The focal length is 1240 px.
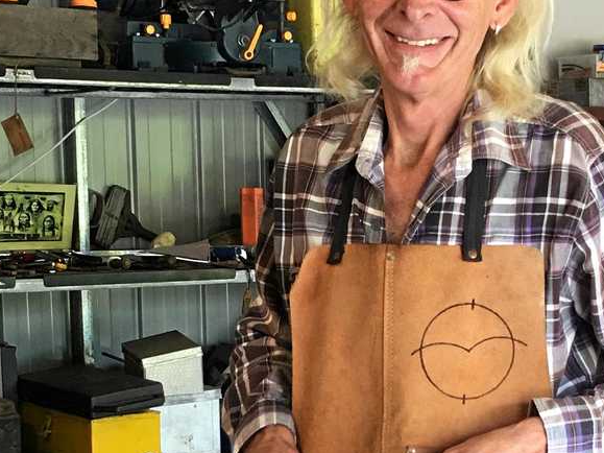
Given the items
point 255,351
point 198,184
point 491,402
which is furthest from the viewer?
point 198,184

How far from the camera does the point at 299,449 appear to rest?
1.43 metres

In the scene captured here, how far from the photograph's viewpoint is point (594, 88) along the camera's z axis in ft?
14.2

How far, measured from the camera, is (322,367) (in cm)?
140

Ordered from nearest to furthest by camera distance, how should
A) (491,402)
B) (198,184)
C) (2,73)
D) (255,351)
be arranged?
(491,402) < (255,351) < (2,73) < (198,184)

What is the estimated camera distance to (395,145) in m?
1.47

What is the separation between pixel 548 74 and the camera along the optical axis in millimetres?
4691

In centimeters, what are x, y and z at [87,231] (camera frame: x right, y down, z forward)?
(-70, 2, 416)

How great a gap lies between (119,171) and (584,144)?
304cm

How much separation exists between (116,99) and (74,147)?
0.21 metres

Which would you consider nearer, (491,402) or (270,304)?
(491,402)

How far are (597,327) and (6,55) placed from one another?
8.22ft

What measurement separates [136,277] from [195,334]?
0.80 metres

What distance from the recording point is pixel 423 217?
138 cm

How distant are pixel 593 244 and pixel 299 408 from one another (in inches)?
15.1

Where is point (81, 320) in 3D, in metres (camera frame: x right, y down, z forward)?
(-0.71, 0.31, 4.14)

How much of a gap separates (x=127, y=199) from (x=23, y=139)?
41cm

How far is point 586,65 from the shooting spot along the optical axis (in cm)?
449

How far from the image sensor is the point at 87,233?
4.16 meters

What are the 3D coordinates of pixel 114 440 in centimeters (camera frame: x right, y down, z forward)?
(-53, 61, 360)

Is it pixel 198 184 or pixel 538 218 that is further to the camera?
pixel 198 184

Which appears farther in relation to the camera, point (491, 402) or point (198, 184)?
point (198, 184)

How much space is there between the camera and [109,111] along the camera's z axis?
422 cm
